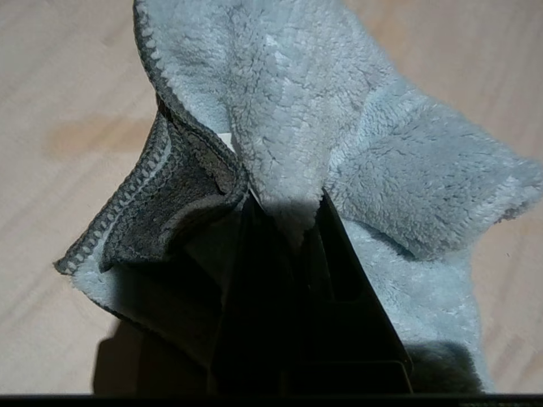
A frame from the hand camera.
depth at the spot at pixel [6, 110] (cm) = 12.8
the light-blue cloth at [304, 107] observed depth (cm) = 10.7
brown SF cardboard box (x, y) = Not found
